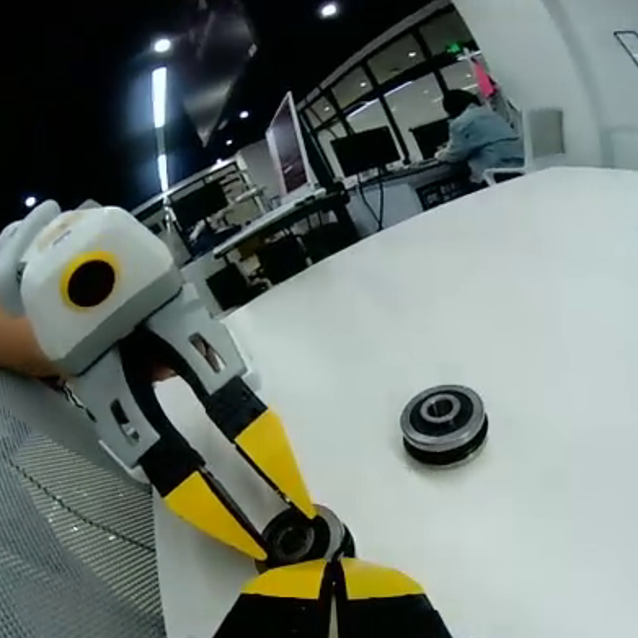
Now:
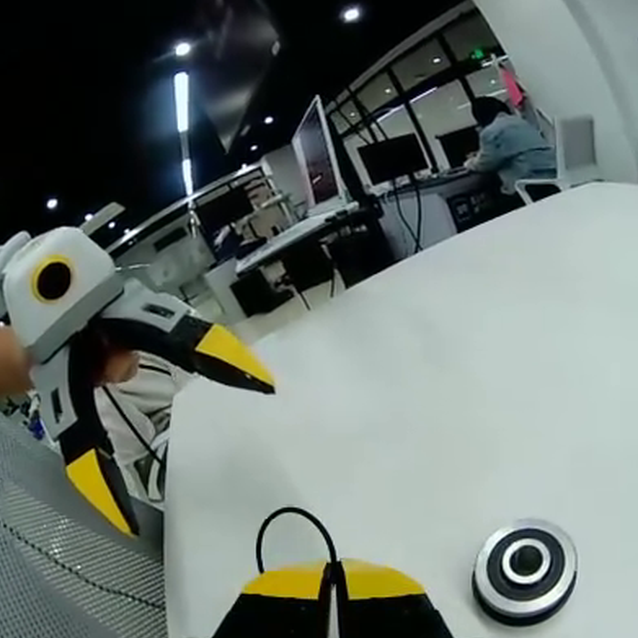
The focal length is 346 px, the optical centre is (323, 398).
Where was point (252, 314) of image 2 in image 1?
[228, 307]
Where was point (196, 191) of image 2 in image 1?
[171, 187]
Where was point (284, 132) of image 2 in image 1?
[259, 127]
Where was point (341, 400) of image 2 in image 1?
[305, 344]
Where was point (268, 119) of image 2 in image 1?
[244, 114]
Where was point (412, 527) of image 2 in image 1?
[358, 418]
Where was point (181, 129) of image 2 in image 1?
[158, 125]
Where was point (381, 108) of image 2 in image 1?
[355, 102]
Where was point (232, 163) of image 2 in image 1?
[207, 159]
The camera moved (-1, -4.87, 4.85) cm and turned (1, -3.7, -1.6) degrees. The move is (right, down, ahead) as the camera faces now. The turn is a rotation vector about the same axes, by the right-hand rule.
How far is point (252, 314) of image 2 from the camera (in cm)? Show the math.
In image 1: (228, 307)
Lens distortion: small
With the camera's turn undone = (228, 307) rotated by (-1, 3.7, 1.6) degrees = (254, 312)
Shift in x = 254 - 252 = 2 px, too small to triangulate
Estimated depth ≈ 370.1 cm
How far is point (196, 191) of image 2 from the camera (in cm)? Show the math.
In image 1: (171, 187)
Lens distortion: too large to triangulate
Estimated depth ≈ 414.3 cm
